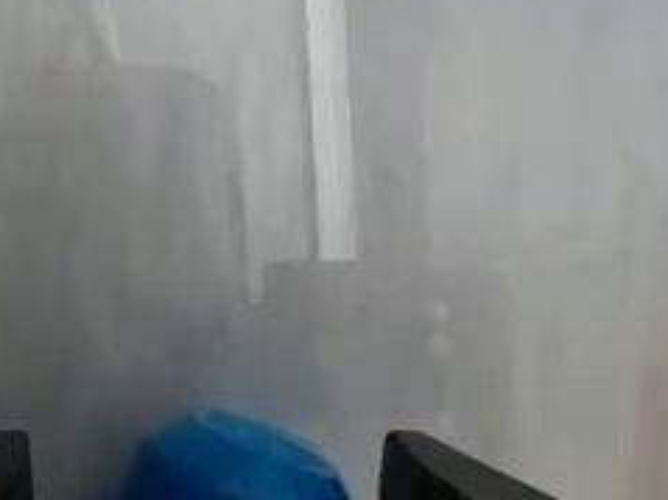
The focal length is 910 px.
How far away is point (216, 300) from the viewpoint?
0.120 metres

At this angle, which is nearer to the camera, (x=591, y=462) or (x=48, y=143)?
(x=48, y=143)

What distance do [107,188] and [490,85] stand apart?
0.169 ft

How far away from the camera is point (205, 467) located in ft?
0.339

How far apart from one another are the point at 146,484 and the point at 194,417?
0.045 feet

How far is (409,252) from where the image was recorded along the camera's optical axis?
126 mm

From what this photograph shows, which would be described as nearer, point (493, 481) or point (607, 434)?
point (493, 481)

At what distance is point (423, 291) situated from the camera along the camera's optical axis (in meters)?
0.127

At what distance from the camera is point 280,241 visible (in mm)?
122

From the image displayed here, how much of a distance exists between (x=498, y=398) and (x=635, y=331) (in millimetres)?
21

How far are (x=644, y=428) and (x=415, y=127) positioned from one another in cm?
5.3

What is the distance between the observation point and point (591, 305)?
133 millimetres

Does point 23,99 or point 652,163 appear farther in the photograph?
point 652,163

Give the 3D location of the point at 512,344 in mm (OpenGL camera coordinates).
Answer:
(23, -13, -131)

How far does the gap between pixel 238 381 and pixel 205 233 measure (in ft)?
0.067

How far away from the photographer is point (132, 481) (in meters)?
0.109

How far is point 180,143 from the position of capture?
0.117 meters

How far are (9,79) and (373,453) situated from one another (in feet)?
0.228

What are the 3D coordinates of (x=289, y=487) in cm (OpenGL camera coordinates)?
(-0.5, -2.7, -10.3)

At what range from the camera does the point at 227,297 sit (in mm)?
120

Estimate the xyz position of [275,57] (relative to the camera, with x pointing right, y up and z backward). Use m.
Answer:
(-0.008, 0.025, -0.120)
